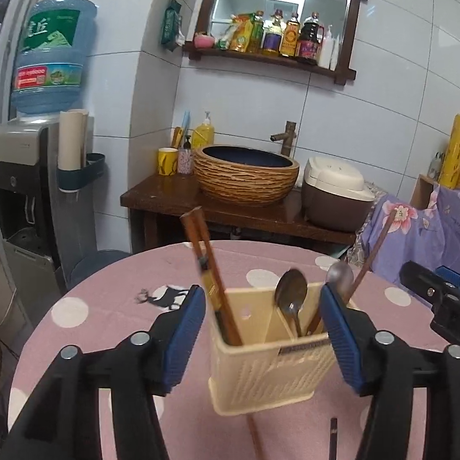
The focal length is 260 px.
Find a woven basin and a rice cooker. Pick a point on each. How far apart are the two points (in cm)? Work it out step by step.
Woven basin: at (245, 174), depth ≈ 75.5 cm
Rice cooker: at (335, 193), depth ≈ 71.3 cm
Difference in the image plane ≈ 26.6 cm
Depth difference = 75.5 - 71.3 = 4.2 cm
Straight-line distance = sqrt(difference in the image plane^2 + depth difference^2) = sqrt(26.6^2 + 4.2^2) = 26.9 cm
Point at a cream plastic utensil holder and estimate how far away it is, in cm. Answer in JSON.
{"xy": [268, 373], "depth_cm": 20.5}
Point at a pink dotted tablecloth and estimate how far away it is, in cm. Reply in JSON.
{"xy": [102, 319], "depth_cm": 32.4}
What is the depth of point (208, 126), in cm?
103.9
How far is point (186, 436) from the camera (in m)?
0.203
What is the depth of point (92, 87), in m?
0.649
